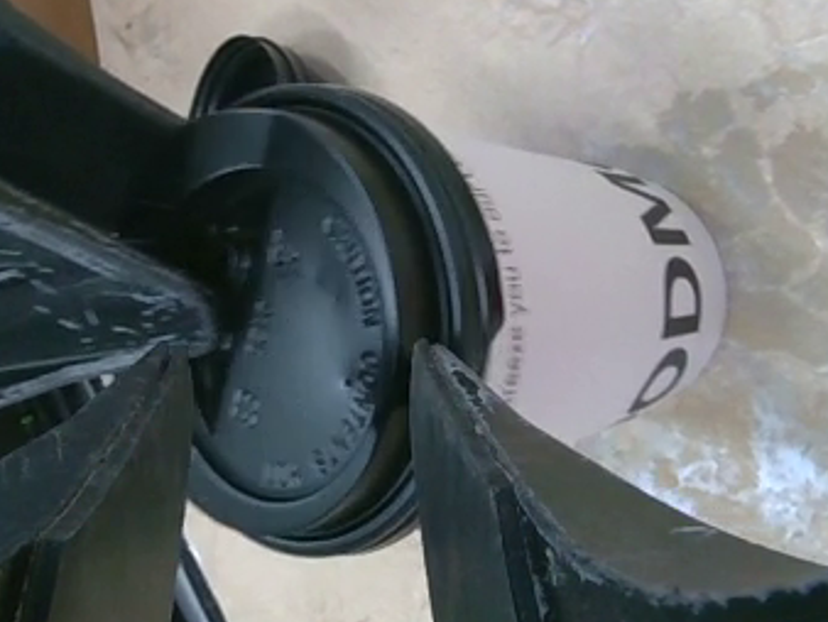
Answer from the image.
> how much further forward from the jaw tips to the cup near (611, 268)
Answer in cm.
4.0 centimeters
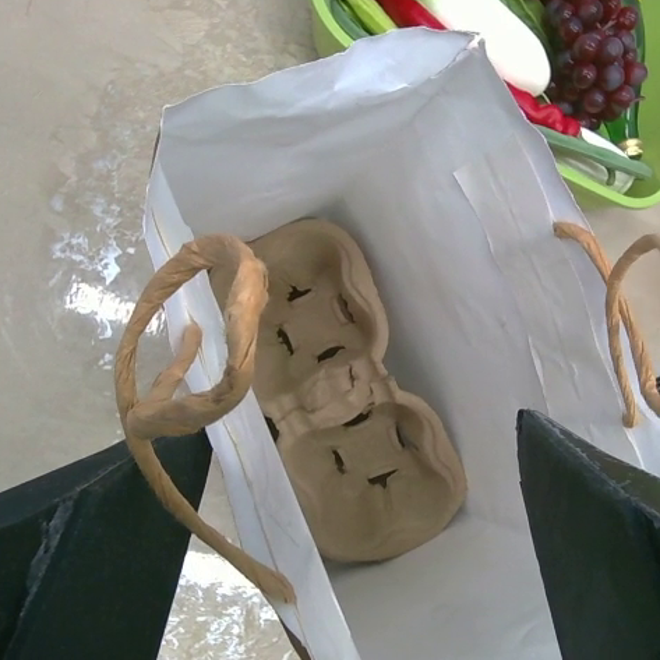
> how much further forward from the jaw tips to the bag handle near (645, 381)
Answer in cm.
3.1 centimeters
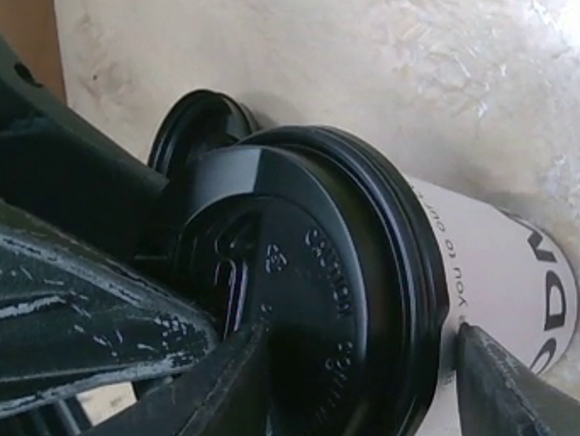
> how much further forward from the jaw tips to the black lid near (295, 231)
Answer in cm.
1.3 centimeters
